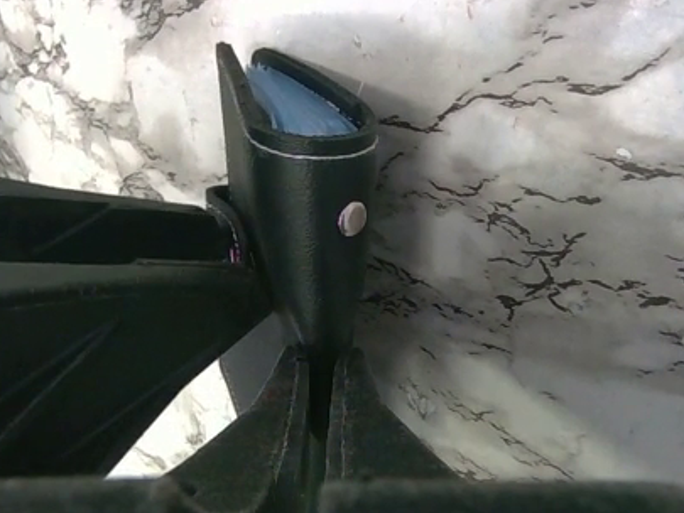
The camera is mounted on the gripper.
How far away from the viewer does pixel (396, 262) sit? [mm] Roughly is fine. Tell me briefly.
The distance between the lens and pixel (396, 262) is 163 mm.
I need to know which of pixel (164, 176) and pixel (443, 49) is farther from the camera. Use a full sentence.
Of pixel (164, 176) and pixel (443, 49), the one sitting further away is pixel (164, 176).
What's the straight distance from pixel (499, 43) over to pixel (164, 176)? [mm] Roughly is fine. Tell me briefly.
Pixel (499, 43) and pixel (164, 176) sit about 141 mm from each other.
